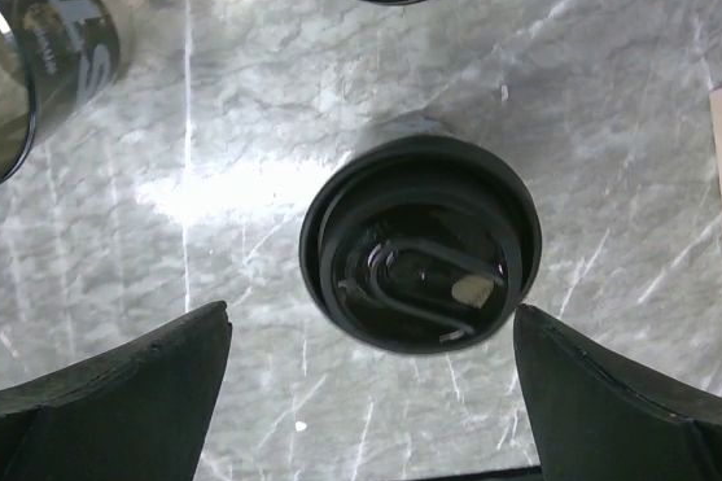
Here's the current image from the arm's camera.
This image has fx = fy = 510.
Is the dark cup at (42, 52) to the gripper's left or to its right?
left
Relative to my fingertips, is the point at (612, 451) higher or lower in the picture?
lower
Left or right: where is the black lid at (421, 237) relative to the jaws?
right
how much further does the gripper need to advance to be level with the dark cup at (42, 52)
3.1 inches
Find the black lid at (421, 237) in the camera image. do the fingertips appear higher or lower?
lower
